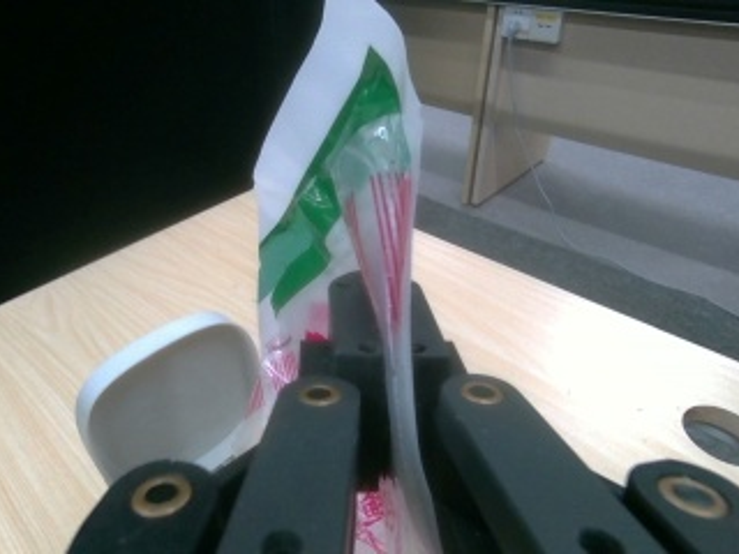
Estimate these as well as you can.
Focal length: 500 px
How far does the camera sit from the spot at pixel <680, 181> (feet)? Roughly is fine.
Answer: Around 7 ft
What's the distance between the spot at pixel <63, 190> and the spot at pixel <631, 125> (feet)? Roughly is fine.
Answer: Around 5 ft
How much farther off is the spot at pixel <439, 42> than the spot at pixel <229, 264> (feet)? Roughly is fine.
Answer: Around 4 ft
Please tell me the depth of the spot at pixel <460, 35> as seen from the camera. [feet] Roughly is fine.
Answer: Around 6 ft
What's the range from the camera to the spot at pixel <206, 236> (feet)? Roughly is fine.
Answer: Around 2 ft
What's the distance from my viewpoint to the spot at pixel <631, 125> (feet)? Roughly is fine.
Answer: Around 5 ft
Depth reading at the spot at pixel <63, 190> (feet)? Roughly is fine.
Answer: Around 2 ft
